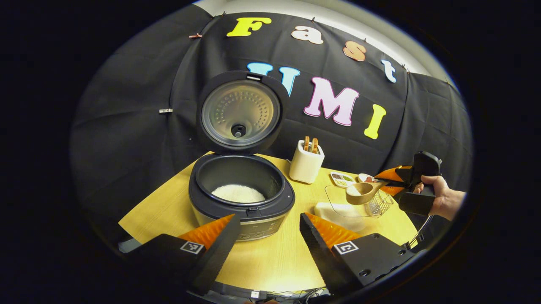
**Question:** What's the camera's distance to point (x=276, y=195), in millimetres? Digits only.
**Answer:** 255

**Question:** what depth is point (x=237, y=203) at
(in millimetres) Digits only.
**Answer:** 217

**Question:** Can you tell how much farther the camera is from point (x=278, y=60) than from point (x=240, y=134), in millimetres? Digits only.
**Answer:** 284

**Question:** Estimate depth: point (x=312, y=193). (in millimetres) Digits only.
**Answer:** 545

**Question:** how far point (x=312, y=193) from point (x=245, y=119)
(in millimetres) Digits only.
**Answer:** 435

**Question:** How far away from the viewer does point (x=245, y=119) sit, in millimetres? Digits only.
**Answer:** 354

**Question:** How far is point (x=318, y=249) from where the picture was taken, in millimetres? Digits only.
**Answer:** 78

